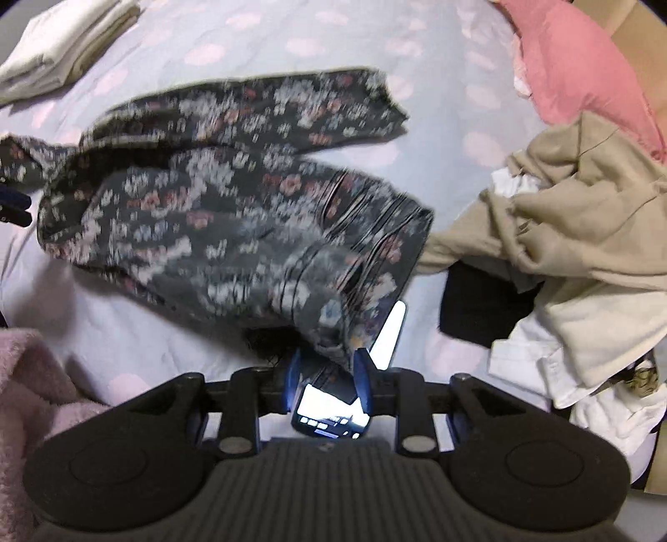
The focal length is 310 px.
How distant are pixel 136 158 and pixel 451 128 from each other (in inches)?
17.73

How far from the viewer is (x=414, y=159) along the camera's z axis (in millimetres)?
392

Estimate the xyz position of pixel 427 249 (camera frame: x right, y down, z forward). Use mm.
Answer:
(113, -38, 343)

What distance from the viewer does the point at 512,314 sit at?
0.338 m

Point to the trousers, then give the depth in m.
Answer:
(234, 200), 0.325 m

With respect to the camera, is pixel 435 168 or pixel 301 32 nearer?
pixel 435 168

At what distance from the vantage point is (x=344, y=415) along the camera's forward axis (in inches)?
11.55

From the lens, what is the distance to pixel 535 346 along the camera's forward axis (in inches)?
11.77

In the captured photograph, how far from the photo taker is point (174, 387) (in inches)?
3.09

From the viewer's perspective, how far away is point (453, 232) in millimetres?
354

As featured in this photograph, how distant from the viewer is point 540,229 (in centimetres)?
27.0

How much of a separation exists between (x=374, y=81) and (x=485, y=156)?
0.662 ft

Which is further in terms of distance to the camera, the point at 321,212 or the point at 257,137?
the point at 257,137

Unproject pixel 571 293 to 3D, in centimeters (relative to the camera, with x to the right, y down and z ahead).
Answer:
(28.1, 1.2, 28.4)

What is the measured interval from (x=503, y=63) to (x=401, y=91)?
37.4 centimetres

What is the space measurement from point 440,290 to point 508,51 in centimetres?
73.6

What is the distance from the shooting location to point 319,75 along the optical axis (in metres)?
0.383

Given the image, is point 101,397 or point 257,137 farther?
point 257,137

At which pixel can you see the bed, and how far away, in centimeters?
[259, 46], 44.2 centimeters
